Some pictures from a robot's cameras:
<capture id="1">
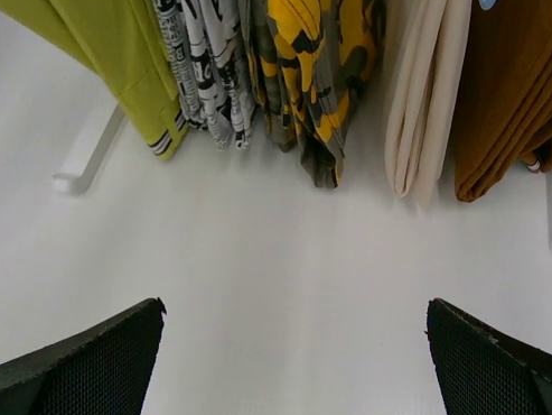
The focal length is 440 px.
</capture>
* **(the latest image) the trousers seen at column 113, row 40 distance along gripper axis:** 29.3 cm
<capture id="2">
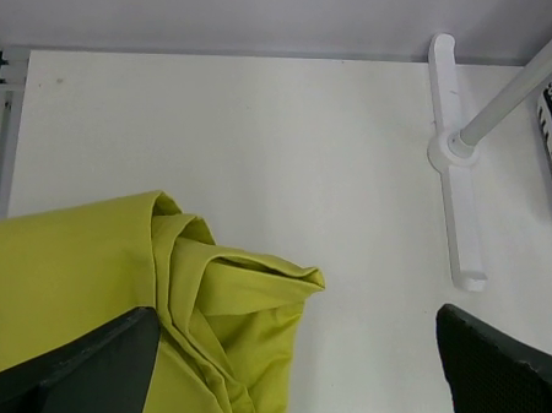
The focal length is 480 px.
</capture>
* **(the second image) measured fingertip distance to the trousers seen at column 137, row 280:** 19.4 cm
